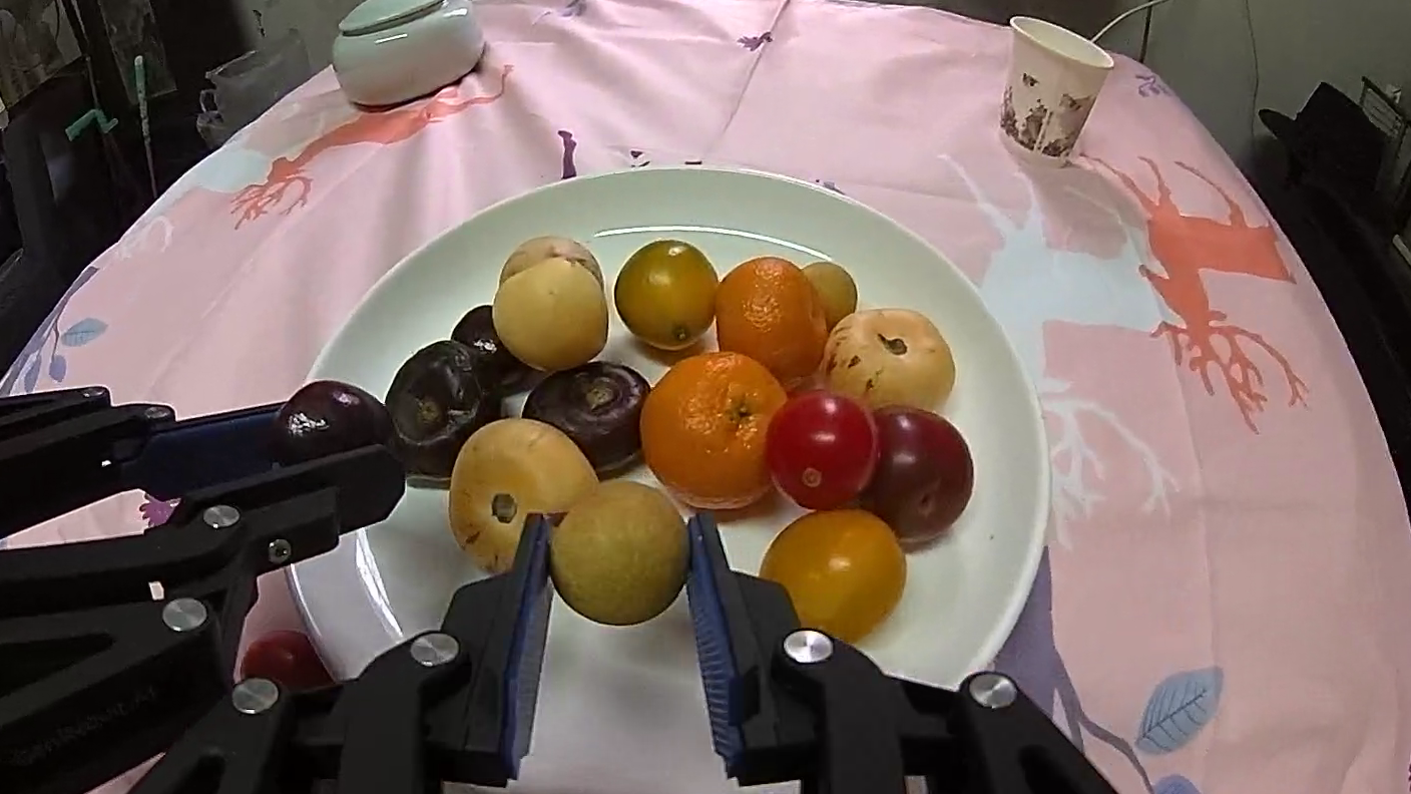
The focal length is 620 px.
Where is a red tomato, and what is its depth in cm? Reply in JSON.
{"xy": [823, 438], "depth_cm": 14.4}
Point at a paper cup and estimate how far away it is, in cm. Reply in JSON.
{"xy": [1057, 71], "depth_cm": 26.0}
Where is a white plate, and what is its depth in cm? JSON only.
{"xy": [622, 750], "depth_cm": 14.2}
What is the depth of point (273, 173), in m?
0.417
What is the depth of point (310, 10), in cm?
116.3
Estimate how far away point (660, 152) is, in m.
0.348
